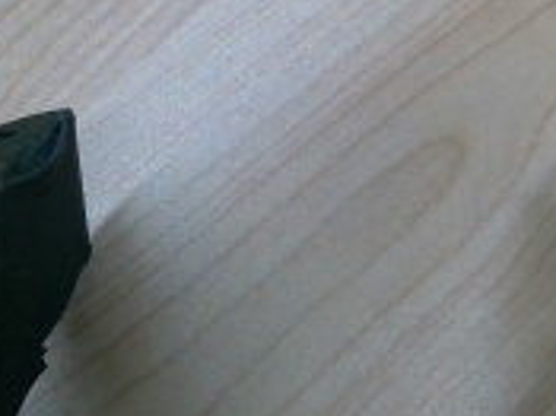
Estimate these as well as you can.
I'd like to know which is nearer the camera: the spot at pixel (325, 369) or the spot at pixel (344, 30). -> spot at pixel (325, 369)
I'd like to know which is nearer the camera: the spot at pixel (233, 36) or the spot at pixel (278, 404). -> spot at pixel (278, 404)
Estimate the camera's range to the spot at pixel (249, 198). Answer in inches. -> 4.2
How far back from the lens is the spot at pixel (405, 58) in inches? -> 4.5
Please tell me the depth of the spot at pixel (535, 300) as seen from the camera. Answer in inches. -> 3.9
